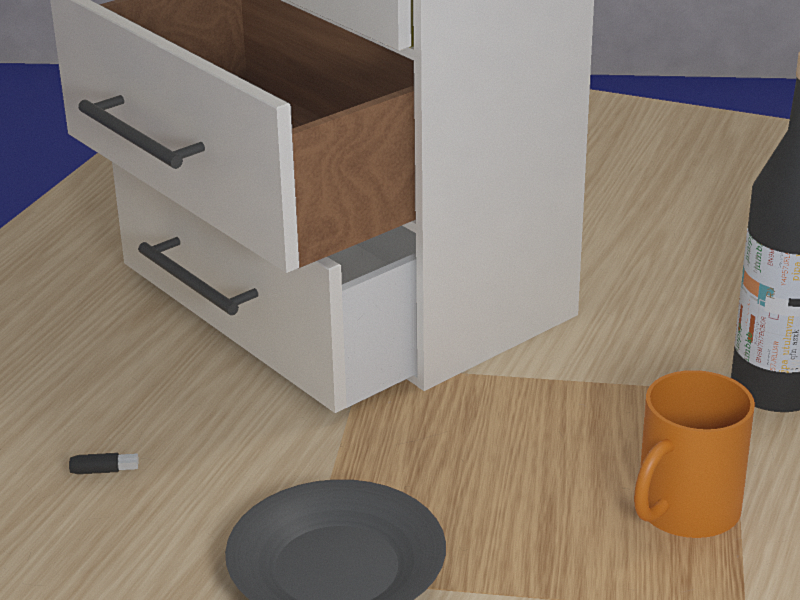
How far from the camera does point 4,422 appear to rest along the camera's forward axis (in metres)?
1.33

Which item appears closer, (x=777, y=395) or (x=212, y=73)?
(x=212, y=73)

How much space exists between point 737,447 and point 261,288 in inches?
16.49

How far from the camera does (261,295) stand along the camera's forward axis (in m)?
1.34

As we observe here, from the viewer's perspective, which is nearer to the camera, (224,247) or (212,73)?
(212,73)

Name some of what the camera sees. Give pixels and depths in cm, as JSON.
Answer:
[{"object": "plate", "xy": [336, 544], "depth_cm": 118.4}, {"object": "plug", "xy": [102, 463], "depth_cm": 126.3}]

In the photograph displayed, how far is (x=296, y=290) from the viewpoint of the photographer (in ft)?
4.25

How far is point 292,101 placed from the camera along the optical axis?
147.8 centimetres

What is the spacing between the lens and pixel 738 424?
1147 millimetres

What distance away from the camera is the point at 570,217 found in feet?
4.58

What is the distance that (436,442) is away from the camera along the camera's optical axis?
1.30m

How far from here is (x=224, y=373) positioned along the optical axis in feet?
4.56

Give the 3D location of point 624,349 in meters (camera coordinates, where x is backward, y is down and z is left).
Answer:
(-1.412, 0.044, -0.198)

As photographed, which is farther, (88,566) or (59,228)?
(59,228)

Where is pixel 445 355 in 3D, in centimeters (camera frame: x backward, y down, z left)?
(-135.9, 4.7, -3.9)

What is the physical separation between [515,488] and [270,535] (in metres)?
0.20

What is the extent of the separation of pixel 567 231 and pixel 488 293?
97 millimetres

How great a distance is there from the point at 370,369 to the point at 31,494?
0.29 m
